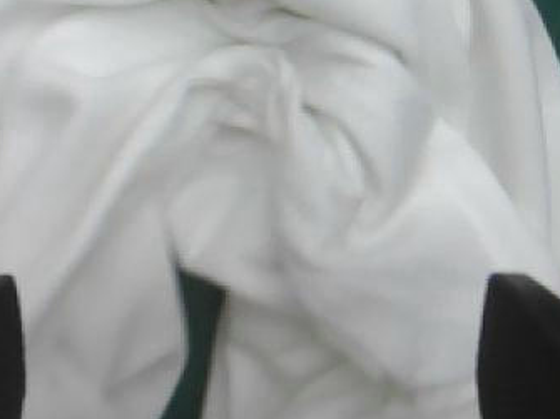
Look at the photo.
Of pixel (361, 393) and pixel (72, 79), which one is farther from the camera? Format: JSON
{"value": "pixel (361, 393)"}
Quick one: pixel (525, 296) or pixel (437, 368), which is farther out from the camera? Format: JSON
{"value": "pixel (437, 368)"}
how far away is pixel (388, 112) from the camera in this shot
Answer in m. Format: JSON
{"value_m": 0.196}
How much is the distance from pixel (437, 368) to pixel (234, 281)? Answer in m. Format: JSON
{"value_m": 0.053}
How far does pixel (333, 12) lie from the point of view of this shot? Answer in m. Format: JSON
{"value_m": 0.189}
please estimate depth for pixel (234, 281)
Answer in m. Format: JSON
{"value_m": 0.203}
